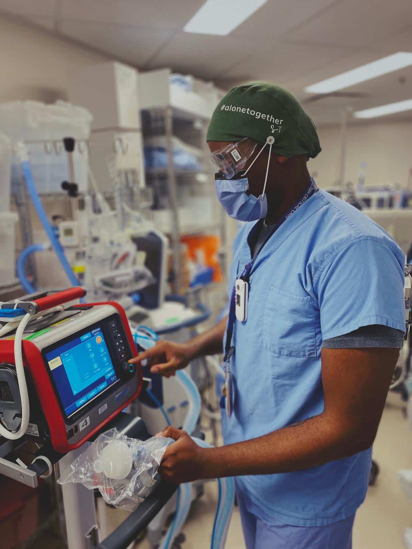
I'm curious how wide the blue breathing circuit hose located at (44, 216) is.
2.9 centimetres
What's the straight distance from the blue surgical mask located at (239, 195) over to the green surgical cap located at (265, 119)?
17.9 centimetres
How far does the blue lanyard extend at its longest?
49.0 centimetres
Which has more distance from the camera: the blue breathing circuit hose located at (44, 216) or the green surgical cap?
The blue breathing circuit hose
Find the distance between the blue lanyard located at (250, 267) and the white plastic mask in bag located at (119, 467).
53.8 centimetres
